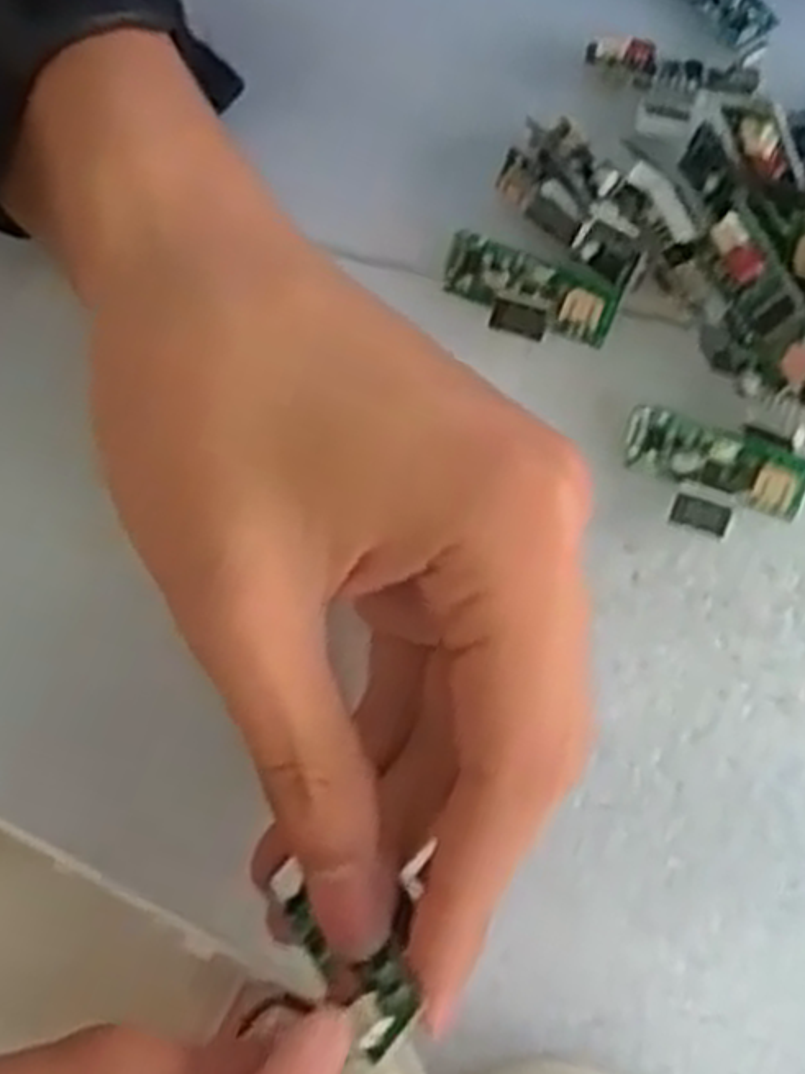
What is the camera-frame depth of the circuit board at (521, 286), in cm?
28.5
